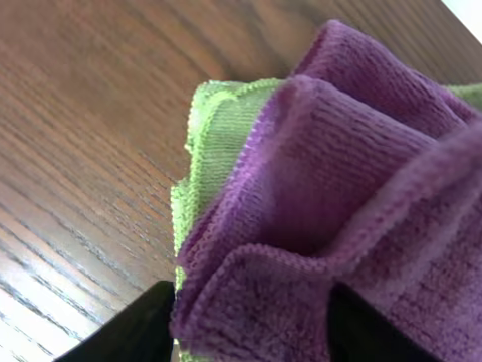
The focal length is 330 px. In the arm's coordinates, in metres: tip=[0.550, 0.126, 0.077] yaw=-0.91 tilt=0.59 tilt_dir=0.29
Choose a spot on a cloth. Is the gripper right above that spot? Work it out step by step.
Cloth: at (459, 250)
Spot straight below the gripper: (245, 297)
Gap right in the picture ~ 0.073 m
Gap up in the picture ~ 0.012 m
Picture right, in the arm's axes = (cos(yaw), sin(yaw)) = (cos(-0.91), sin(-0.91)) = (0.614, -0.790)
Picture up, in the arm's axes = (-sin(yaw), cos(yaw)) = (0.790, 0.614)
Move = gap right * picture right + gap up * picture up = 0.073 * (0.614, -0.790) + 0.012 * (0.790, 0.614) = (0.054, -0.050) m
Goal = tip + move = (0.550, 0.126) + (0.054, -0.050) = (0.604, 0.076) m
Distance to move = sqrt(0.054**2 + (-0.050)**2) = 0.074 m
Lined up (within 0.02 m)? 0.074 >= 0.02, so no
